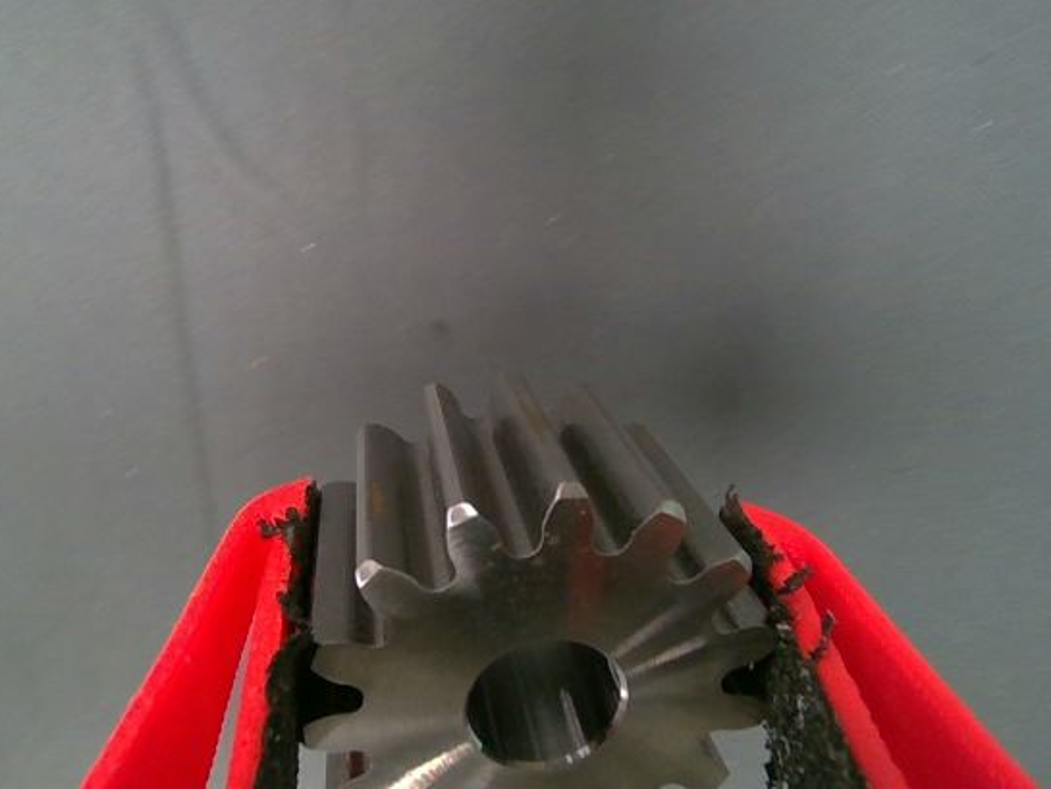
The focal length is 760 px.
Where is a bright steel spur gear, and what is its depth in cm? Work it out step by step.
Location: (538, 614)
Edges: (315, 584), (747, 584)
Size in pixels = 747 - 315 = 432 px
Actual size ≈ 4.3 cm
Depth = focal length * actual size / size in pixels = 760 * 4.3 / 432 = 7.6 cm
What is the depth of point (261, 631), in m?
0.072
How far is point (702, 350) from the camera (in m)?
0.168
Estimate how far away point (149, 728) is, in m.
0.060
